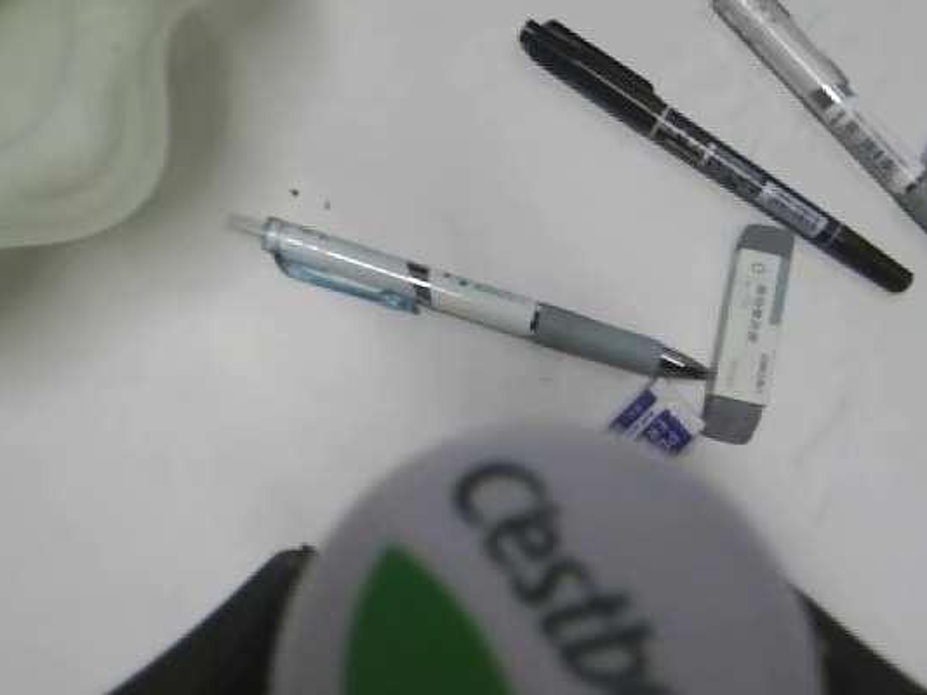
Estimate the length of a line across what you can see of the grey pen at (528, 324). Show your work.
Real span ≈ 13.7 cm
Edge pixels: (258, 239), (700, 379)
Apparent span = √((700 - 258)² + (379 - 239)²) = 464 px
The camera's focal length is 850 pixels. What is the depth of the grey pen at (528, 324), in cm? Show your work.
Depth = focal length · real span / apparent span = 850 · 13.7 / 464 = 25.1 cm
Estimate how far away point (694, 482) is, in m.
0.25
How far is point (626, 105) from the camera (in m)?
0.26
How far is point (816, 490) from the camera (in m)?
0.26
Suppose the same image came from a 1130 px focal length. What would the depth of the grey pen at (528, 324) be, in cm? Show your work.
Depth = focal length · real span / apparent span = 1130 · 13.7 / 464 = 33.4 cm
